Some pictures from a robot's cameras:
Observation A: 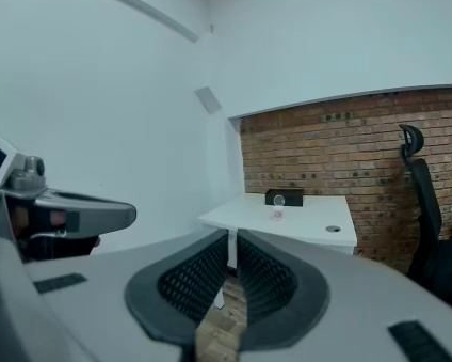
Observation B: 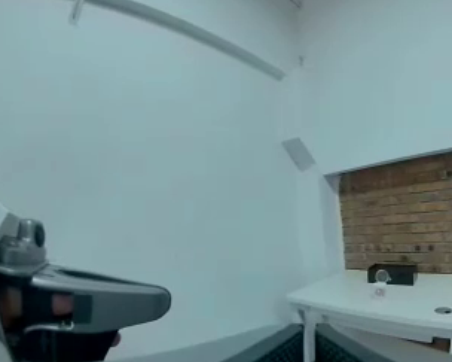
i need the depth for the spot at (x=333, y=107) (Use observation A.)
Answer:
Roughly 90.3cm.
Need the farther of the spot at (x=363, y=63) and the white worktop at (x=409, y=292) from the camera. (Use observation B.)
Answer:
That would be the spot at (x=363, y=63).
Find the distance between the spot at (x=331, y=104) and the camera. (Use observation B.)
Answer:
It's 134.2cm away.
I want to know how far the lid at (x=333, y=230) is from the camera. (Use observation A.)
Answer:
It's about 60.6cm away.
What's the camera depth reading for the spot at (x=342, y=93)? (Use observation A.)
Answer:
Looks like 74.3cm.
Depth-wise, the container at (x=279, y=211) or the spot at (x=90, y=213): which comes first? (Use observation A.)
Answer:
The nearer one is the spot at (x=90, y=213).
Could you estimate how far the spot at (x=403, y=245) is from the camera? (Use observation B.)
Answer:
Somewhere near 95.9cm.
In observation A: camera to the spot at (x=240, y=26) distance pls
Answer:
I'd estimate 97.7cm.
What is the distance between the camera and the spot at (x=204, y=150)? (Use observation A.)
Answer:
122.9cm, roughly.
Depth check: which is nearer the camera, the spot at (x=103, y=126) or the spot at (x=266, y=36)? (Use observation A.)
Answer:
The spot at (x=103, y=126) is closer.
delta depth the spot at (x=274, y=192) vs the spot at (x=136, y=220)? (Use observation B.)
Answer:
The gap is 39.0cm.
